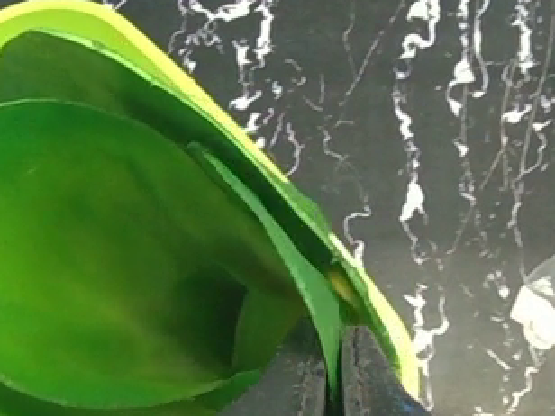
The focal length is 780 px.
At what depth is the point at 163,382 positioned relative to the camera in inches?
6.41

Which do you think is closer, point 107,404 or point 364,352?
point 364,352

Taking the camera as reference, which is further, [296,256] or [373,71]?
[373,71]

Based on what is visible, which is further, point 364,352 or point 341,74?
point 341,74

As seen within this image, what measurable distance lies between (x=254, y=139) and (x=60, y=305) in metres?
0.381

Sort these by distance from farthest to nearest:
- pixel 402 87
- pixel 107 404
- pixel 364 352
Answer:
pixel 402 87 > pixel 107 404 > pixel 364 352

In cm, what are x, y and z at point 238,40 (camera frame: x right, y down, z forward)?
(-2.7, -12.0, 57.2)

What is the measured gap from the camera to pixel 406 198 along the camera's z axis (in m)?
0.516

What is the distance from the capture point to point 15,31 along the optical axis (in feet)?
1.568

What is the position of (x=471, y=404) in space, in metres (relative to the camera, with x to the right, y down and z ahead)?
(0.117, 0.119, 0.458)

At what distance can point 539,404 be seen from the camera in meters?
0.456

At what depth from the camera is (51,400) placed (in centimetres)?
15.5

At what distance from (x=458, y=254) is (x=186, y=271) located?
1.186ft

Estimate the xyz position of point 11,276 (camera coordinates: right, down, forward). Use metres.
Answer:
(-0.053, 0.014, 0.162)

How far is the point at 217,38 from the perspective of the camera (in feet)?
1.883

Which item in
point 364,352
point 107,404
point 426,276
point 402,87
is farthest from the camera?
point 402,87

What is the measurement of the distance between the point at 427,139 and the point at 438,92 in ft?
0.127

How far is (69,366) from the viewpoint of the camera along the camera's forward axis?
6.37 inches

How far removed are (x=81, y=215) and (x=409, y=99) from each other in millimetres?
416

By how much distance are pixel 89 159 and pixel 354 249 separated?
362 millimetres

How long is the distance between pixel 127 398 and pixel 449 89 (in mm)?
439

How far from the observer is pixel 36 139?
150mm

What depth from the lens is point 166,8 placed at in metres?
0.586
